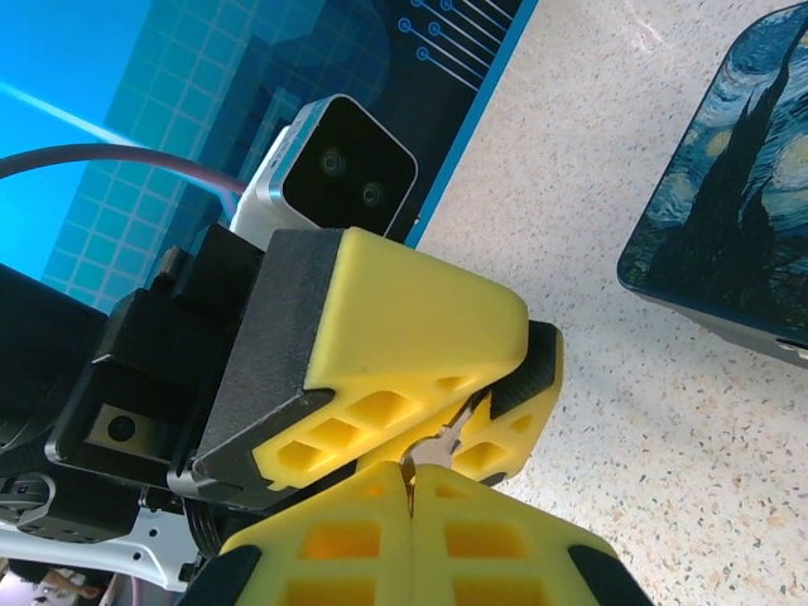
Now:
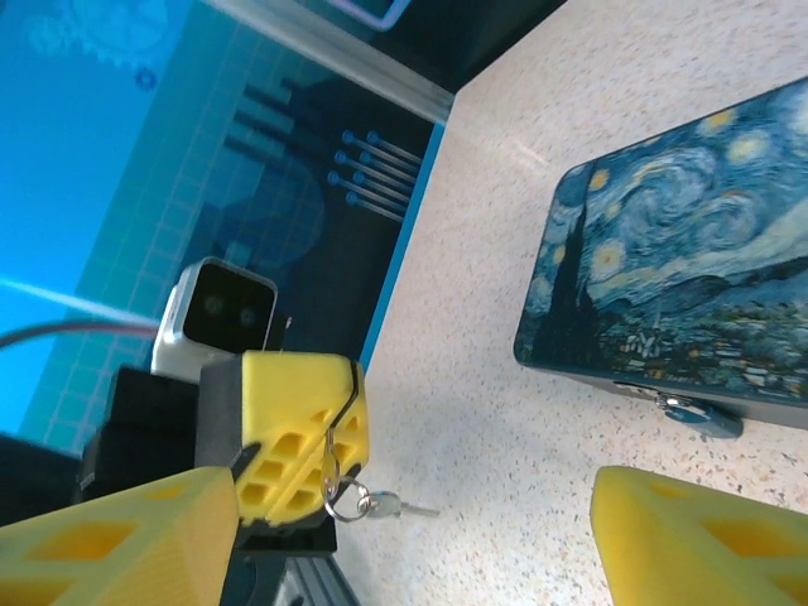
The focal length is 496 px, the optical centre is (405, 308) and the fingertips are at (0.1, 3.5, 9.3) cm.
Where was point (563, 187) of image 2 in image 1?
[746, 43]
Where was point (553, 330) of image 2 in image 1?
[689, 249]
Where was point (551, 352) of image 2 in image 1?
[678, 280]
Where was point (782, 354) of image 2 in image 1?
out of view
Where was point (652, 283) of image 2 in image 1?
out of view
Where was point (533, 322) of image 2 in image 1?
[656, 234]
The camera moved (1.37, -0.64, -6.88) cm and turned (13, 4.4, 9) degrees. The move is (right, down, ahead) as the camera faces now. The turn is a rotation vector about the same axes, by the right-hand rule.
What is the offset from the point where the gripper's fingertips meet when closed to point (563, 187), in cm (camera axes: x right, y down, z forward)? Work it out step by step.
Same point in image 1: (746, 43)
Lens distortion: small
With the camera's turn undone = (746, 43) rotated by (-13, -4.4, -9) degrees = (634, 142)
Parallax in x = 634 - 563 = 71 px
Pixels from centre = 634 - 405 = 229 px
Depth = (focal length · move right - pixels from centre · move ahead) / parallax = (496 · 1.37 - 229 · (-6.88)) / 71 = (679.52 - (-1575.52)) / 71 = 2255.04 / 71 = 31.8 cm
Right of the camera = (x - centre x) · depth / focal length = (563 - 405) · 31.8 / 496 = 10.1 cm
Down from the camera = (y - centre y) · depth / focal length = (187 - 308) · 31.8 / 496 = -7.8 cm
From the fingertips = (right, down, depth) - fingertips = (10.1, -7.8, 31.8) - (0.1, 3.5, 9.3) = (10.0, -11.3, 22.5) cm
Between the fingers? no
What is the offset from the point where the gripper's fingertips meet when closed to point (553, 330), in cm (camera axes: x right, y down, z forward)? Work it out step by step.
Same point in image 1: (689, 249)
Lens distortion: small
With the camera's turn undone = (689, 249) rotated by (-13, -4.4, -9) degrees = (635, 323)
Parallax in x = 635 - 553 = 82 px
Pixels from centre = 635 - 405 = 230 px
Depth = (focal length · move right - pixels from centre · move ahead) / parallax = (496 · 1.37 - 230 · (-6.88)) / 82 = (679.52 - (-1582.4)) / 82 = 2261.92 / 82 = 27.6 cm
Right of the camera = (x - centre x) · depth / focal length = (553 - 405) · 27.6 / 496 = 8.2 cm
Down from the camera = (y - centre y) · depth / focal length = (330 - 308) · 27.6 / 496 = 1.2 cm
From the fingertips = (right, down, depth) - fingertips = (8.2, 1.2, 27.6) - (0.1, 3.5, 9.3) = (8.1, -2.3, 18.3) cm
Between the fingers? no
